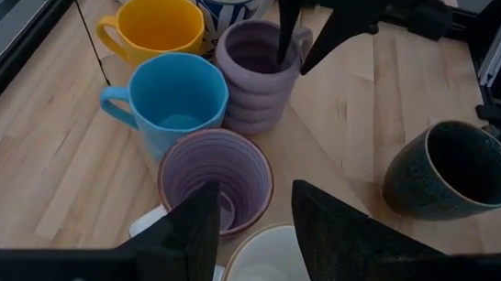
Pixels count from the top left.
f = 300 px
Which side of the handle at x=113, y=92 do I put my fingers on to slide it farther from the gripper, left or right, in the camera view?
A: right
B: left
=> A
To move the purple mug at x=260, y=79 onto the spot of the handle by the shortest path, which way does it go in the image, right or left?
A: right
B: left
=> B
